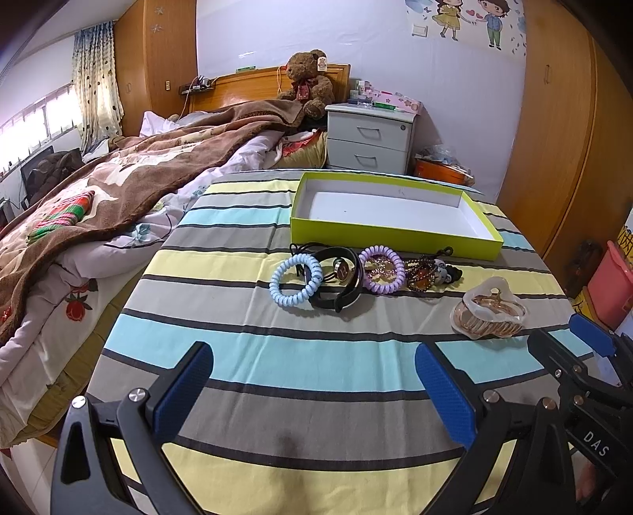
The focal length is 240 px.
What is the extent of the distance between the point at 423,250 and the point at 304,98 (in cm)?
118.4

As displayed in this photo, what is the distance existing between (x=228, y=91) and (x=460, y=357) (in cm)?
211.1

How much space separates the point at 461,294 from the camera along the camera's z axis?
0.225 meters

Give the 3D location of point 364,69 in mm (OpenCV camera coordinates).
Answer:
(311, -1227, 1071)

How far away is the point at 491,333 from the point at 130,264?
620 mm

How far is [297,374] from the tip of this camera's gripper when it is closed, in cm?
5.6

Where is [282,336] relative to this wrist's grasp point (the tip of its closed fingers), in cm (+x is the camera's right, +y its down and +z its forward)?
(-2.5, 1.7, 6.2)

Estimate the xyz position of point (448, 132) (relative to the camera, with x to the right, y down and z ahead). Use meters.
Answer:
(0.803, -0.824, 1.099)

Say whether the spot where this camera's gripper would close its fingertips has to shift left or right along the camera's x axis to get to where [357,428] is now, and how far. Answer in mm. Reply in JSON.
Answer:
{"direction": "right", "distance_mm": 30}

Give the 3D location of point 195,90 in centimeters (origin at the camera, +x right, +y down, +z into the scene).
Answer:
(-98.1, -152.1, 143.4)

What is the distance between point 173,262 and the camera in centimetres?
25.7

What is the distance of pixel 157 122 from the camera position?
1352 millimetres

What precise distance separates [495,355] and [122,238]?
25.21 inches

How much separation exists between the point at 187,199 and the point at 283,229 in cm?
37.2

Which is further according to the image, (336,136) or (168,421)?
(336,136)

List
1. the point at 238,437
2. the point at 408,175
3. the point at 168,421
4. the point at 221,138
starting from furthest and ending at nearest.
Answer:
the point at 408,175 → the point at 221,138 → the point at 238,437 → the point at 168,421

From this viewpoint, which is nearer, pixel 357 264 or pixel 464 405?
pixel 464 405

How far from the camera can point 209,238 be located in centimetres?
29.0

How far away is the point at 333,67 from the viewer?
1068mm

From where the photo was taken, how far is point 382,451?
4.88 inches

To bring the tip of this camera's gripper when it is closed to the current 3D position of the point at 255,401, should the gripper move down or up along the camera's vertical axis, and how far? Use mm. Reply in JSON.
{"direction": "down", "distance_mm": 56}

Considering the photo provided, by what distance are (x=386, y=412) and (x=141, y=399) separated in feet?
0.493

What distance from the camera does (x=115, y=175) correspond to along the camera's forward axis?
0.678m

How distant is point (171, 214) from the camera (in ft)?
1.595

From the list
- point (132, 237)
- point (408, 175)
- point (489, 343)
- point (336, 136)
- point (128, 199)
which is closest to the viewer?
point (489, 343)

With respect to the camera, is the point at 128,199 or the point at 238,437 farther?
the point at 128,199

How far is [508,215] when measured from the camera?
3.099 feet
